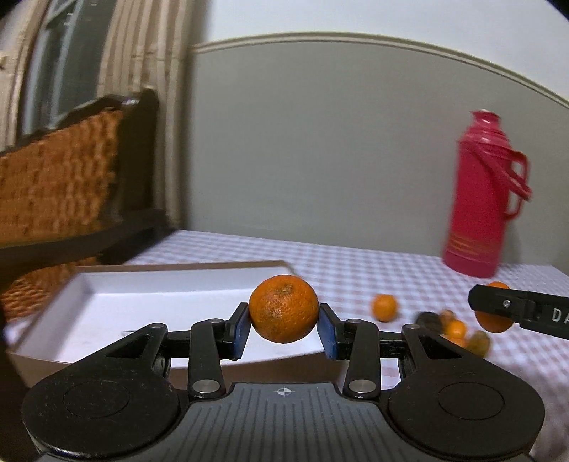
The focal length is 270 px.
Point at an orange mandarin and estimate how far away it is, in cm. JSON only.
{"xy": [284, 309], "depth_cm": 12.8}
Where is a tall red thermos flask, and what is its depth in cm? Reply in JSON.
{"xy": [482, 199], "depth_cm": 43.1}
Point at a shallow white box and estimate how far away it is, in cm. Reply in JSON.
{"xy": [106, 312], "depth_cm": 29.0}
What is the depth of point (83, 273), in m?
0.314
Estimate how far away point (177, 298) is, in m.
0.352
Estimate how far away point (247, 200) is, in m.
0.689
